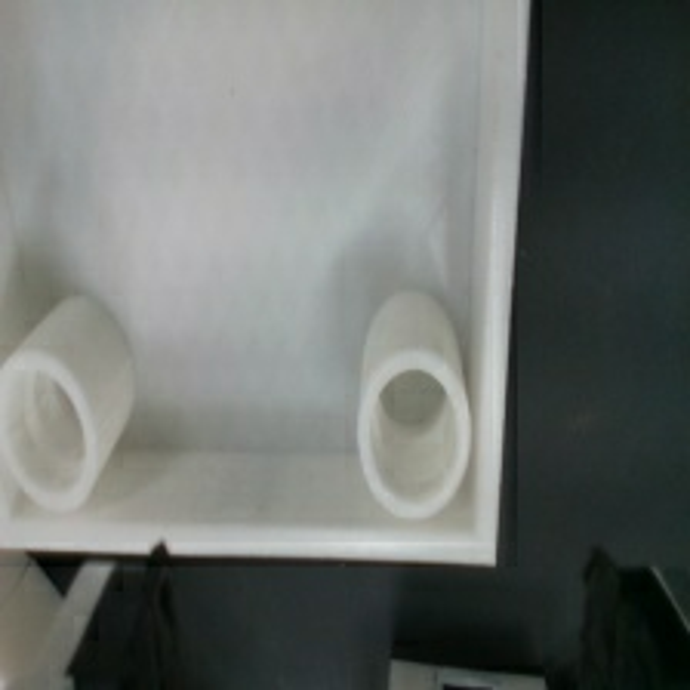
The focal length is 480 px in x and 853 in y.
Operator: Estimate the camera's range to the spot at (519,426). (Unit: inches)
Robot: 6.9
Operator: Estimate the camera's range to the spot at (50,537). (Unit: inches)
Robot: 6.7
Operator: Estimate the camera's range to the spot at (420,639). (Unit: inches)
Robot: 7.9
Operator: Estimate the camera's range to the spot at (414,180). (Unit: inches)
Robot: 6.0
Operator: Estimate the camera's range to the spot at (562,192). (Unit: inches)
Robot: 6.0
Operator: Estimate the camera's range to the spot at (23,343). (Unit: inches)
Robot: 6.2
